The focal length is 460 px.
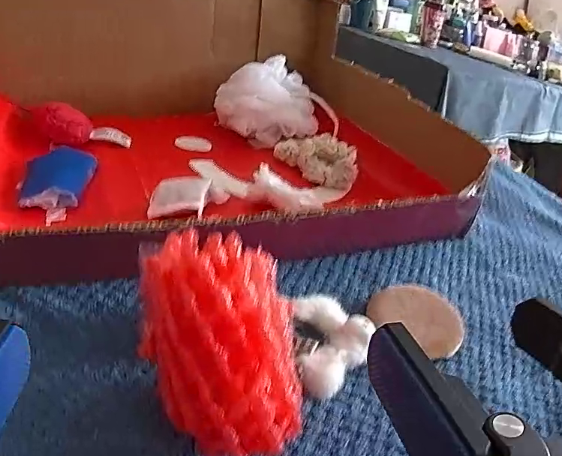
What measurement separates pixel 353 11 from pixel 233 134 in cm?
114.7

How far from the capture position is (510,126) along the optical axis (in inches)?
47.33

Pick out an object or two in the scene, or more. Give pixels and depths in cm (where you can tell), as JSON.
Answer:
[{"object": "beige scrunchie", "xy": [316, 160], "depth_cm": 35.4}, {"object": "red ball", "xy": [60, 121], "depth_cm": 32.8}, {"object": "blue pouch", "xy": [56, 187], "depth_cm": 25.4}, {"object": "white mesh pouf", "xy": [263, 101]}]

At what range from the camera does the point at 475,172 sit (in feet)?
0.983

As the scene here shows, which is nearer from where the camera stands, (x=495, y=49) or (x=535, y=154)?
(x=495, y=49)

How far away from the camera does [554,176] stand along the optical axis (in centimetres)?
172.8

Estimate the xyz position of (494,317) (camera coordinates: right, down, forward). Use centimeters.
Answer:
(12.7, 5.3, 24.8)

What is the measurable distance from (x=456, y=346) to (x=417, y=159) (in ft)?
0.593

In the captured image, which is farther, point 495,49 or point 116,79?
point 495,49

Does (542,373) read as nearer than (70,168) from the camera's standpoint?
Yes

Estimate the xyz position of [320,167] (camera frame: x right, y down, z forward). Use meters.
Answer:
(0.030, -0.045, 0.349)

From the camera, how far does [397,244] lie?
11.53 inches

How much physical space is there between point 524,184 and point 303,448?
1.289 ft

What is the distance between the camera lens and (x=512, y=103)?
3.804 feet

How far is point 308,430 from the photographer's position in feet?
0.559

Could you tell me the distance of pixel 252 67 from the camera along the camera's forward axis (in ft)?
1.288

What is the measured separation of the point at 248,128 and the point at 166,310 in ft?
0.897

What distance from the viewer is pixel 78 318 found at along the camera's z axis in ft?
0.639
